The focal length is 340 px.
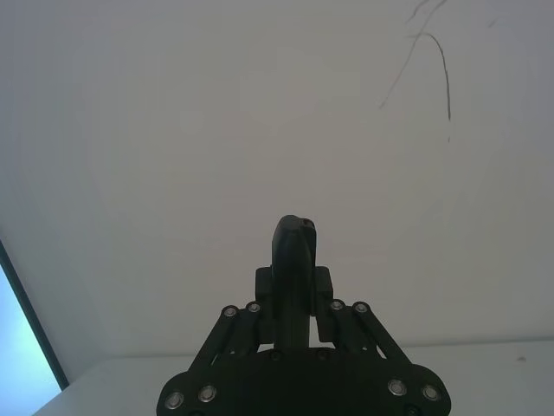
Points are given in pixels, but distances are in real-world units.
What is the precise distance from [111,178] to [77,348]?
372 mm

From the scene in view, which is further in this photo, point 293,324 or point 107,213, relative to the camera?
point 107,213

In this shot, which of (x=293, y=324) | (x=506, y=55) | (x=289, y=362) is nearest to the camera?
(x=289, y=362)

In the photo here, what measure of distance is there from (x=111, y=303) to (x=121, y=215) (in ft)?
0.59

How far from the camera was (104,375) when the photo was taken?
2.013 feet

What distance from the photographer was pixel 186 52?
441 mm

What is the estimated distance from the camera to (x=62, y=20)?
0.45 meters

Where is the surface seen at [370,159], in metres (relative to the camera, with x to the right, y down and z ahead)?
(0.121, -0.063, 0.448)

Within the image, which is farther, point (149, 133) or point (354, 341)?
point (149, 133)

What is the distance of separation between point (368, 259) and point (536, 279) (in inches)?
9.05

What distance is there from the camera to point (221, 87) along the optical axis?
0.45 m

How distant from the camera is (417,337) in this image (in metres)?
0.52

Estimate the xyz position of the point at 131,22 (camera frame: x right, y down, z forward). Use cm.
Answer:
(-19.2, -24.1, 43.8)

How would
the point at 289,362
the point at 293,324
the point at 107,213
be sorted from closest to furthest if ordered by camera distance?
the point at 289,362
the point at 293,324
the point at 107,213

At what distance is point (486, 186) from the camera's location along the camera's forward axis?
1.418 feet

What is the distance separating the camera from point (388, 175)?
0.45 m

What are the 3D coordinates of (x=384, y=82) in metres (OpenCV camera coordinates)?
(0.132, -0.155, 0.420)

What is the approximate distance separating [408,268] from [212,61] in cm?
38.8

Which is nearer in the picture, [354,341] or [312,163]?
[354,341]

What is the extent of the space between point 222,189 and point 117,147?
0.17 meters

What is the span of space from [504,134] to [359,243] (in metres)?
0.23

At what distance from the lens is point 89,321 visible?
625mm

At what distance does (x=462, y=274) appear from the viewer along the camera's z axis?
474 millimetres
